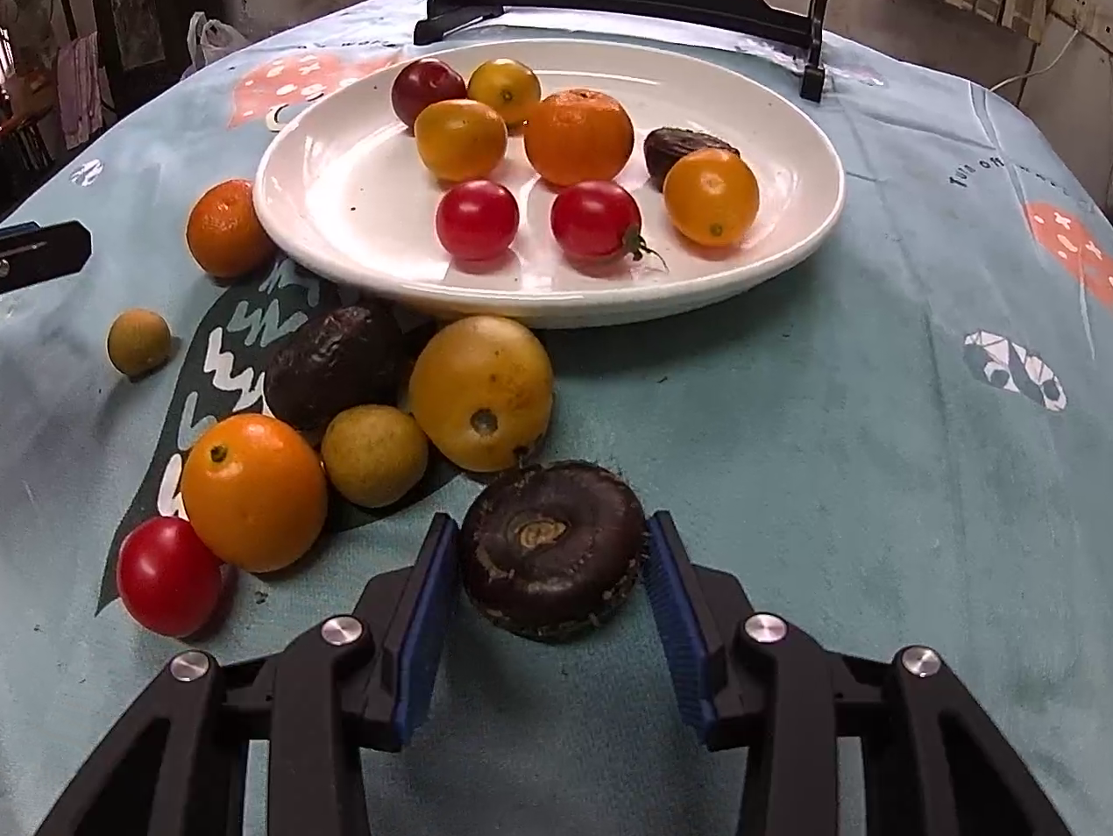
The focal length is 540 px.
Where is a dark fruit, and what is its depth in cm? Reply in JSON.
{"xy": [549, 540], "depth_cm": 10.9}
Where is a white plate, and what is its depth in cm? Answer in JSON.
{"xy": [343, 192], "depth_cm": 21.9}
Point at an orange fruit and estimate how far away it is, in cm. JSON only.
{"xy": [251, 477], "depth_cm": 10.3}
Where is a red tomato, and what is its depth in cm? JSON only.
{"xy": [168, 572], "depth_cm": 9.7}
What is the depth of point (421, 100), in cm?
23.7
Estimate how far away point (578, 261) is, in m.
0.185
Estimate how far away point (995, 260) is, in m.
0.190
